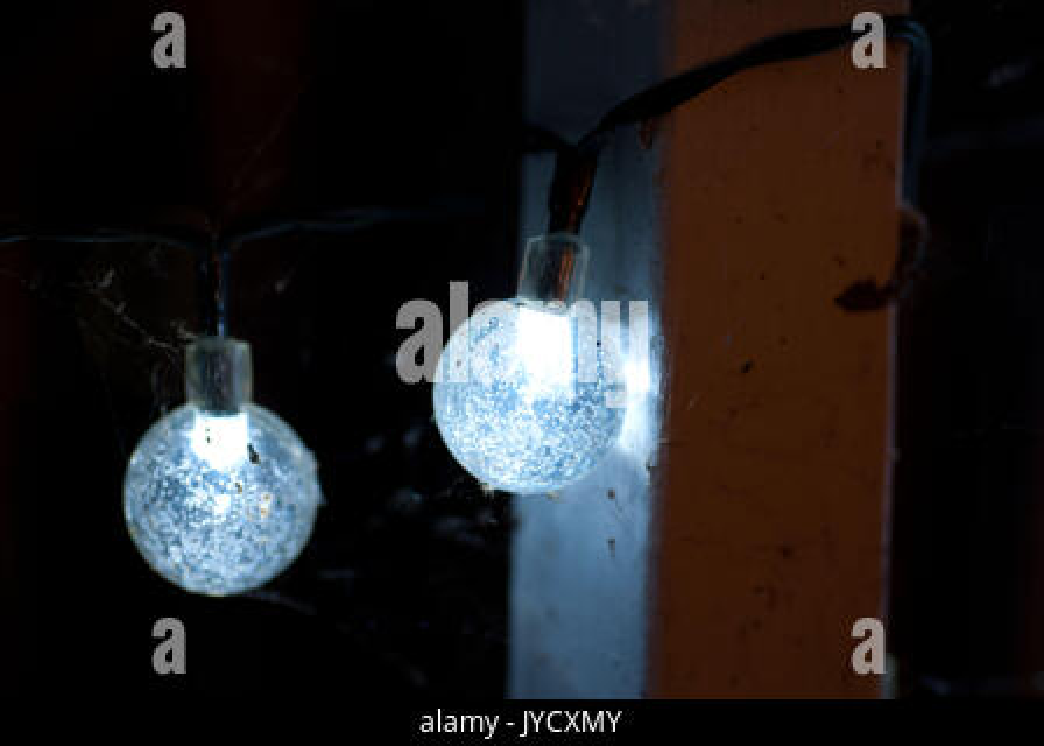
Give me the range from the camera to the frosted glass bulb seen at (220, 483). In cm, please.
10.3 cm
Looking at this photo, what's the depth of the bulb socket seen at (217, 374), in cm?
10.8 cm
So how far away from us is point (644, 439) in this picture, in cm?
11.8 cm
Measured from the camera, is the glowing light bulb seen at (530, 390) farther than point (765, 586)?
no
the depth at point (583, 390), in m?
0.097 m
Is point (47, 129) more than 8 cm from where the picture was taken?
yes
